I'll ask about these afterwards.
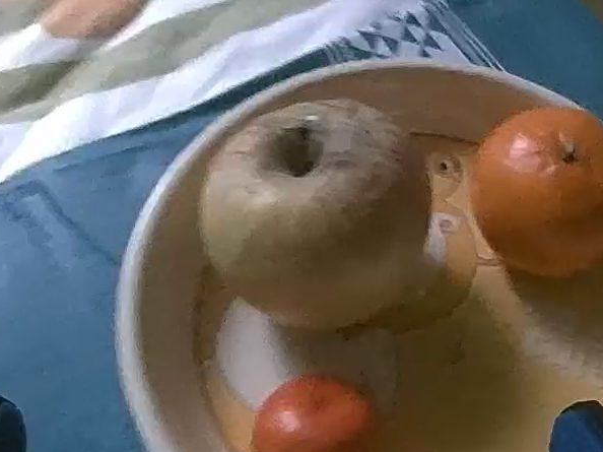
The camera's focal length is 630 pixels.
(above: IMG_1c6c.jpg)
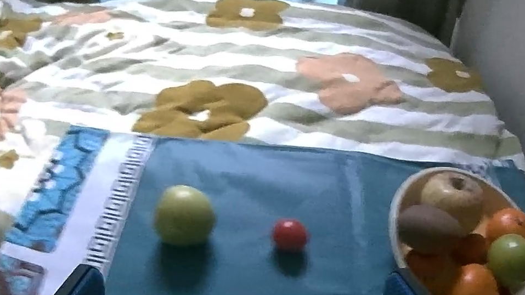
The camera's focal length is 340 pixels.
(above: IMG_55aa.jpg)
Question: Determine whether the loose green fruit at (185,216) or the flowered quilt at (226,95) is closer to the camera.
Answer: loose green fruit

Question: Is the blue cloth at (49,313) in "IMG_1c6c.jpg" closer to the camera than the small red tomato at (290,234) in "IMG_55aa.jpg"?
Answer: yes

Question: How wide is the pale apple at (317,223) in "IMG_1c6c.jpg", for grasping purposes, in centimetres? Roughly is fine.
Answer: 7

